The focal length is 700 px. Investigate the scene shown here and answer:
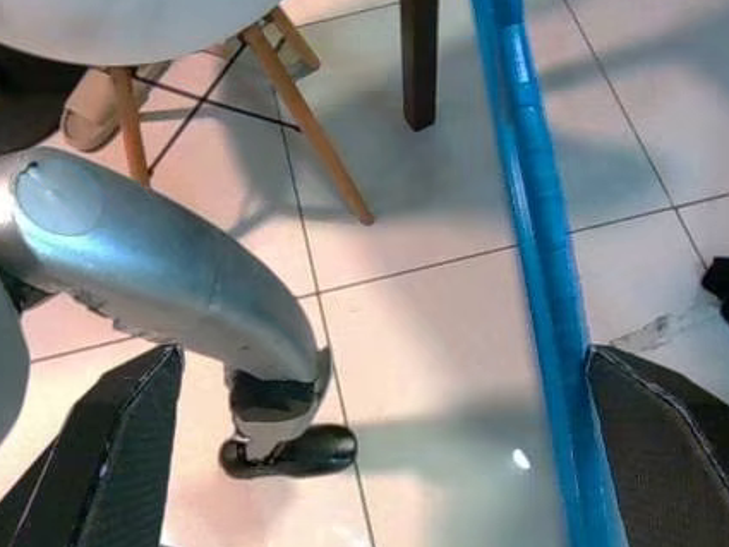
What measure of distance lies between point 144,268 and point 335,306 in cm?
58.6

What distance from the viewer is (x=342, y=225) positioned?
3.426ft

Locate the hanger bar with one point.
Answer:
[539, 264]

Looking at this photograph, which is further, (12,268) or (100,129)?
(100,129)

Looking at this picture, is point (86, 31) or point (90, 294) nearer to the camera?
point (90, 294)

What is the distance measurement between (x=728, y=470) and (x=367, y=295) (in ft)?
2.99

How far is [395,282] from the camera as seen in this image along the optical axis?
38.90 inches

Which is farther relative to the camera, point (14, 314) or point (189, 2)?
point (189, 2)

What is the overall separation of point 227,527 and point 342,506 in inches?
5.99

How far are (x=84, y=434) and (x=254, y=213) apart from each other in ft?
3.33

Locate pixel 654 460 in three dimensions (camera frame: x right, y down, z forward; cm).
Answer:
(3.7, 2.4, 9.0)

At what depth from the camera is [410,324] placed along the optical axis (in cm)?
96.0

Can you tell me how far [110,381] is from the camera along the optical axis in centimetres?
9.1

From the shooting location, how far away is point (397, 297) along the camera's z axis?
980mm

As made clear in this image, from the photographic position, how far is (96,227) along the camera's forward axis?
1.270 feet

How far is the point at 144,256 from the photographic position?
0.41 metres

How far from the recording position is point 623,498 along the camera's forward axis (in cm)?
9.8

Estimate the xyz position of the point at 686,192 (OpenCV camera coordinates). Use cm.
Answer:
(47.8, -12.1, 103.1)
